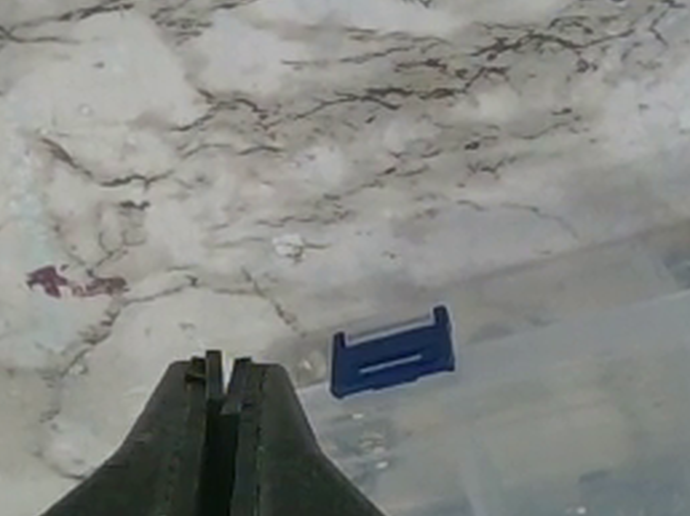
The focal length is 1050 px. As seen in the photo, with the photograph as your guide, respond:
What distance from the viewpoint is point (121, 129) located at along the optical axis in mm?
242

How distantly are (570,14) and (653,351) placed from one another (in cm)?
8.6

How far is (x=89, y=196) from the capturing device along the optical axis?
24.9 cm

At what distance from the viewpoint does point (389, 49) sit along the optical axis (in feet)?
0.762

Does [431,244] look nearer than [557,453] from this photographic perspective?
Yes

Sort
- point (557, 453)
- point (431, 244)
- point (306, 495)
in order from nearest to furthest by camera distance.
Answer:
point (306, 495), point (431, 244), point (557, 453)

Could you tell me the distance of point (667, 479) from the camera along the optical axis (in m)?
0.277

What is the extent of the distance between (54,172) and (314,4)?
0.074 metres

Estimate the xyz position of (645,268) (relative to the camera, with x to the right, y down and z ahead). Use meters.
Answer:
(0.071, 0.002, 0.254)

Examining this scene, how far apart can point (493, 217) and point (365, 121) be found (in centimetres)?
3.9

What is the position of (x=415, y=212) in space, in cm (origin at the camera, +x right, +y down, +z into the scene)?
(1.6, -1.1, 25.0)

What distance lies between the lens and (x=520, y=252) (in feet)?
0.832

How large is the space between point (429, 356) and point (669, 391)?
0.257 ft

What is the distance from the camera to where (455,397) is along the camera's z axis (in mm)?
269

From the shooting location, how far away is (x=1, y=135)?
243 millimetres

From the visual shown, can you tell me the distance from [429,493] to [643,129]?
4.36 inches

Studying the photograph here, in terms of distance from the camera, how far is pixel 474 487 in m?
0.281

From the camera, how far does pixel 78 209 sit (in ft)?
0.823

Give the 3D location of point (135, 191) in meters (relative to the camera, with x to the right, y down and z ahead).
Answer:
(-0.050, -0.016, 0.248)

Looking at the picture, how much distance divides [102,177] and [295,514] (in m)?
0.173

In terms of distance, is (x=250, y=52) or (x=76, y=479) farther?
(x=76, y=479)

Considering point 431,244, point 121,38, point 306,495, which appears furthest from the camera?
point 431,244

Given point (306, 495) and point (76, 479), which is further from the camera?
point (76, 479)
